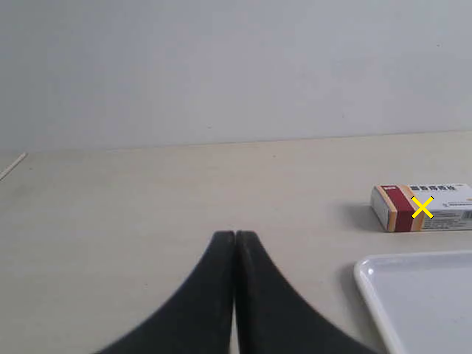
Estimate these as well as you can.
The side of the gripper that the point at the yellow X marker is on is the right.
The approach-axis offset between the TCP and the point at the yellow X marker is 28cm.
